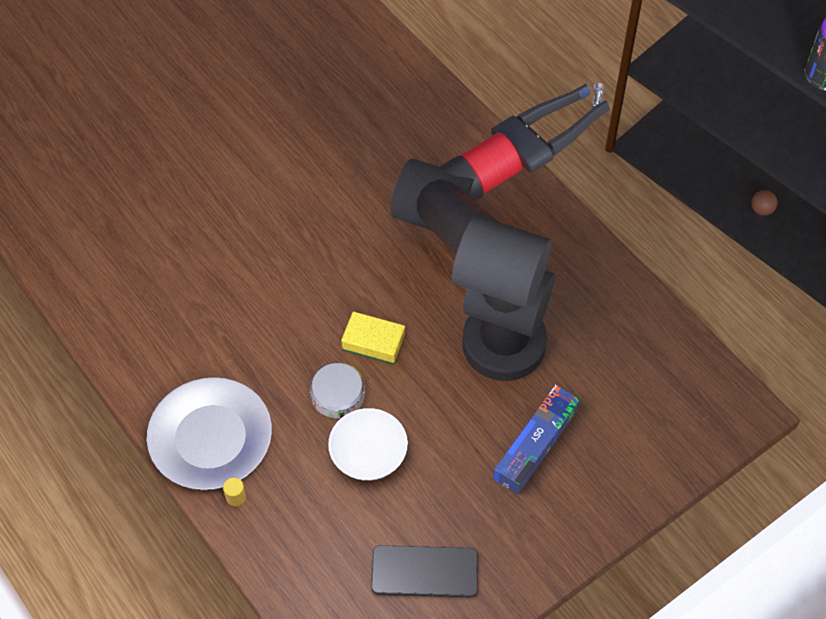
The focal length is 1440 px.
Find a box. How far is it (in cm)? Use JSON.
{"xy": [536, 439], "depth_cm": 216.8}
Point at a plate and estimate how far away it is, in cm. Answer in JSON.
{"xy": [208, 432], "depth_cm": 221.1}
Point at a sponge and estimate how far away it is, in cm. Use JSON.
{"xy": [373, 338], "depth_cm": 226.4}
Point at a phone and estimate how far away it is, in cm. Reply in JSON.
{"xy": [424, 571], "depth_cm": 209.0}
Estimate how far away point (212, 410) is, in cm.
223.1
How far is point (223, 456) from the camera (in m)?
2.190
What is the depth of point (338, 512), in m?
2.146
